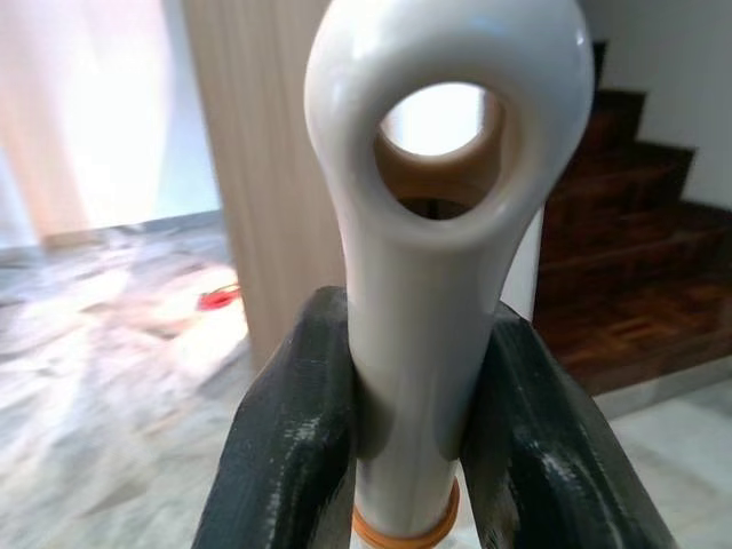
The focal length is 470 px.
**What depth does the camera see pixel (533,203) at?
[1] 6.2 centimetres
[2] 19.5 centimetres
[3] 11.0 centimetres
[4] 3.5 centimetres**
1

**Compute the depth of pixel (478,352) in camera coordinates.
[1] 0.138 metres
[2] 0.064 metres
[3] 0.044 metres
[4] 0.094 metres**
2

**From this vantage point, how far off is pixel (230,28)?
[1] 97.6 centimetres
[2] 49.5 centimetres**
1

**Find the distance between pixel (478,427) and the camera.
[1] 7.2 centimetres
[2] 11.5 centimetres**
1

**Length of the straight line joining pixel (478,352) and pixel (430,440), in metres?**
0.018 metres

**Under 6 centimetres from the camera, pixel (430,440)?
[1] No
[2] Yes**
1

